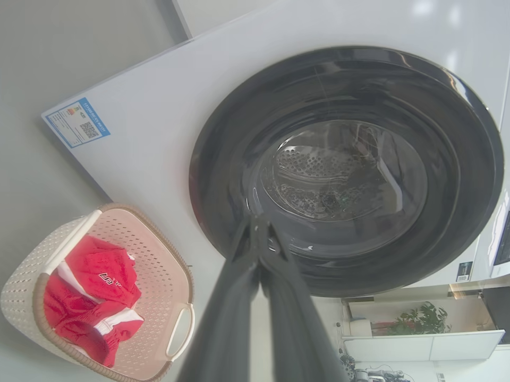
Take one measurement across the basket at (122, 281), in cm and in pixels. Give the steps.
Actual size ≈ 24.6 cm
Endpoints: (62, 357), (161, 233)
Size in pixels = √((161 - 62)² + (357 - 233)²) = 159 px
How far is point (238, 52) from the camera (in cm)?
33.5
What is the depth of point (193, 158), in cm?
41.5
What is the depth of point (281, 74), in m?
0.32
